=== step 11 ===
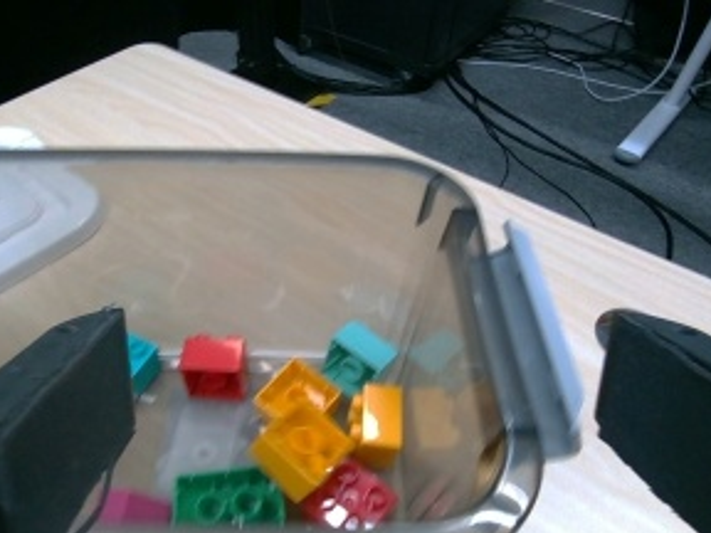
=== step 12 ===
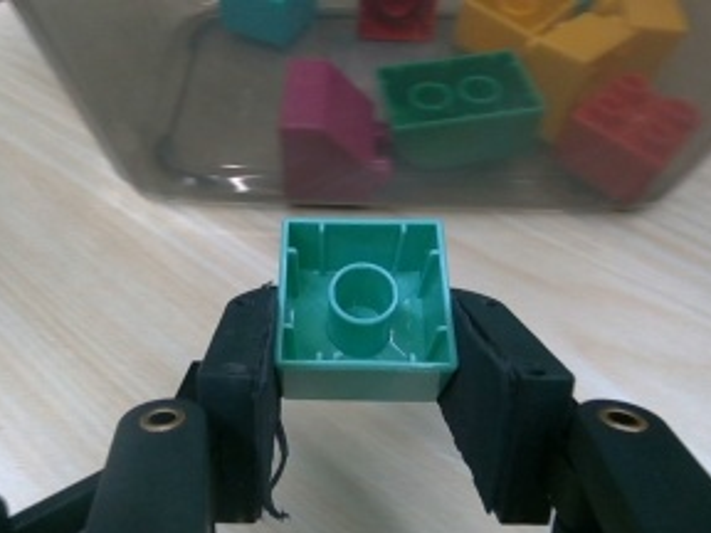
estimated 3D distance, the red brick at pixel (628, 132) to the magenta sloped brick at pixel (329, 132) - 8.3 centimetres
